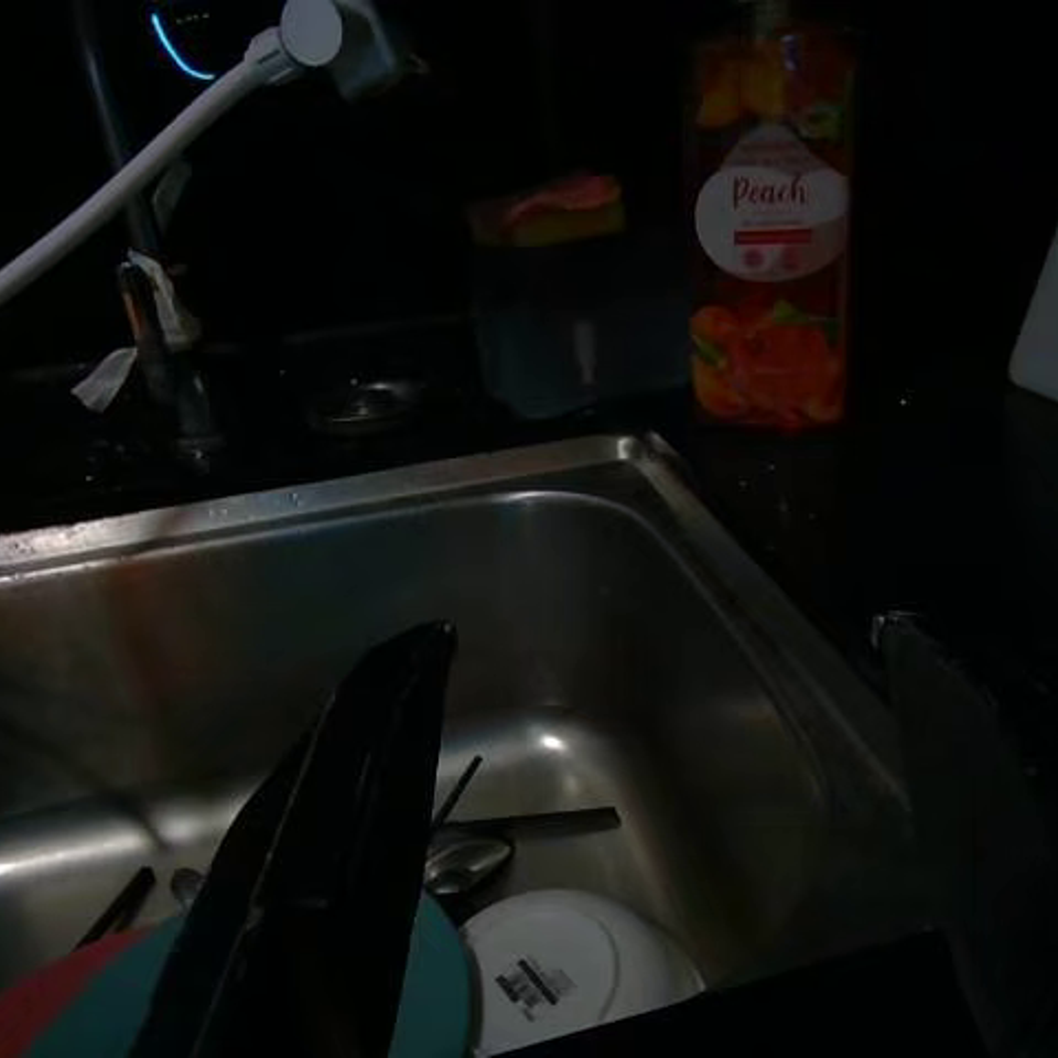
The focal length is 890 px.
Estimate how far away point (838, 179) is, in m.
0.448
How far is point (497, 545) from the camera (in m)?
0.550
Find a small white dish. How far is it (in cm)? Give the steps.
Location: (574, 966)
Opposite edges: (480, 982), (662, 930)
Apparent size = sqrt((662 - 480)^2 + (982 - 930)^2) = 189 px
Actual size: about 9.2 cm
Distance = focal length * actual size / apparent size = 890 * 9.2 / 189 = 43.3 cm
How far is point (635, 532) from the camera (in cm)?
50.3
